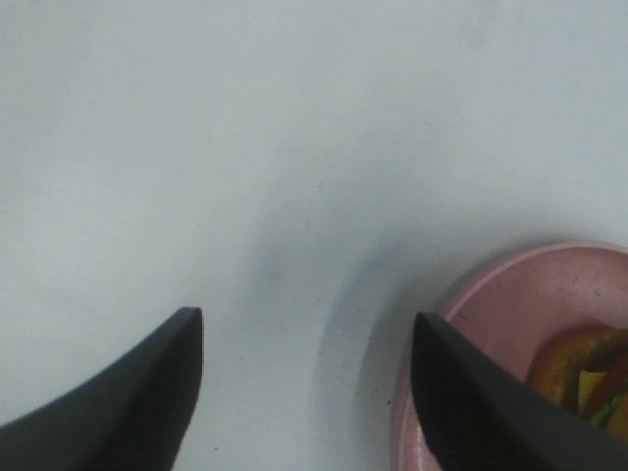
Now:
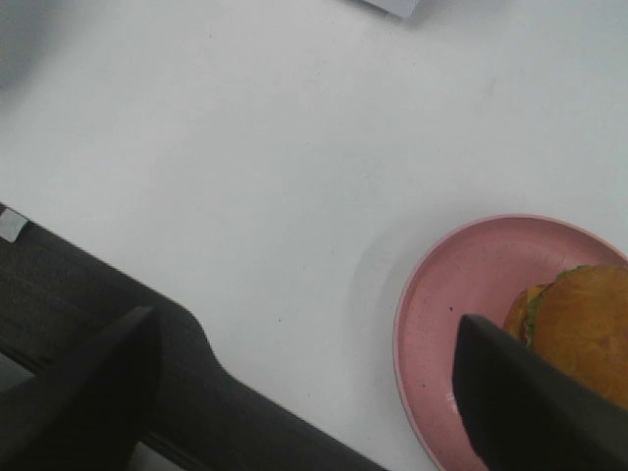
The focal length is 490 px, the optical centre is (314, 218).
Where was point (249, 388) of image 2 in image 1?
out of view
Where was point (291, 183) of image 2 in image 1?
[218, 222]
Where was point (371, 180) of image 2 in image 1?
[346, 201]
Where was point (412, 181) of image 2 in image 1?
[408, 196]
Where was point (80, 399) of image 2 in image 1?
on the gripper
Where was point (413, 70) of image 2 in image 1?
out of view
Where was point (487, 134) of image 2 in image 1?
[513, 104]
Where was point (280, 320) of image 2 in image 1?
[229, 454]
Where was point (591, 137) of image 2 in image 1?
out of view
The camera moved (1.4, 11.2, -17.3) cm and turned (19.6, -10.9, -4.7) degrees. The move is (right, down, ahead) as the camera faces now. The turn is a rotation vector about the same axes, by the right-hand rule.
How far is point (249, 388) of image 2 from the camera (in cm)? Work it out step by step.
Same point in image 1: out of view, so can't triangulate
Depth by eye ≈ 35.4 cm
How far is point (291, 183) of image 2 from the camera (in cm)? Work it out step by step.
Same point in image 1: (218, 222)
Lens distortion: small
With the camera's turn undone = (218, 222) rotated by (-19.6, 10.9, 4.7) degrees = (303, 391)
Shift in y = 391 - 183 = 208 px
Pixels from centre = 391 - 218 = 173 px
Depth = (focal length * move down - pixels from centre * move ahead) / shift = (490 * 11.2 - 173 * (-17.3)) / 208 = (5488 - (-2992.9)) / 208 = 8480.9 / 208 = 40.8 cm
